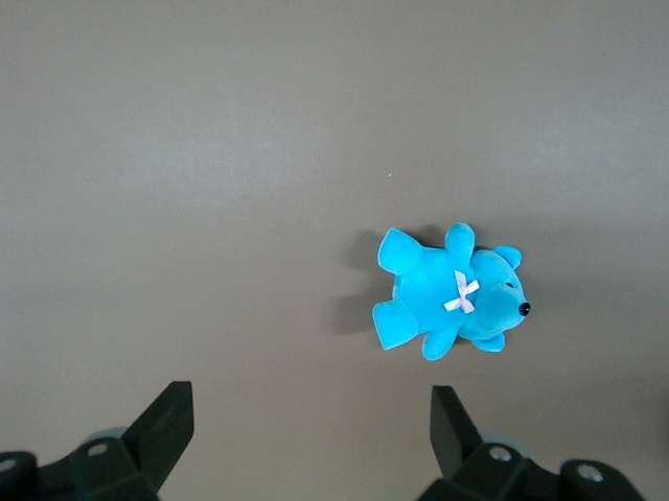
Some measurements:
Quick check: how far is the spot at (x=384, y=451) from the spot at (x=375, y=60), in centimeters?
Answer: It comes to 54.1 centimeters.
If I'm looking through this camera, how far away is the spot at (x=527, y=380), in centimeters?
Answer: About 56.4 centimeters.
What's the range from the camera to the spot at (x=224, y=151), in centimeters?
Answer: Maybe 52.9 centimeters.
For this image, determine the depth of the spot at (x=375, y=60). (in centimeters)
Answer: The spot at (x=375, y=60) sits about 50.4 centimeters away.
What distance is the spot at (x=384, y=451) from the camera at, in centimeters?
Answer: Roughly 59.4 centimeters from the viewpoint.
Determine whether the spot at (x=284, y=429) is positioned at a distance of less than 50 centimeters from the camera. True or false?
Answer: False.
